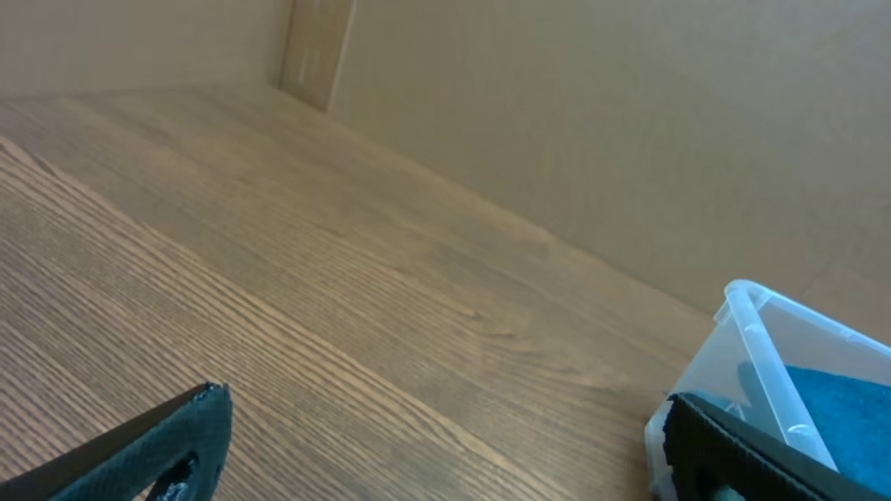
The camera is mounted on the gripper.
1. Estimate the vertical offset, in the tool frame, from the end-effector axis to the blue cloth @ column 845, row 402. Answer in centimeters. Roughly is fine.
down: 12
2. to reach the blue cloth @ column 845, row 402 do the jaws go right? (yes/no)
Yes.
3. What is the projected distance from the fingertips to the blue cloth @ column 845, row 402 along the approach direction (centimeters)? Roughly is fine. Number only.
12
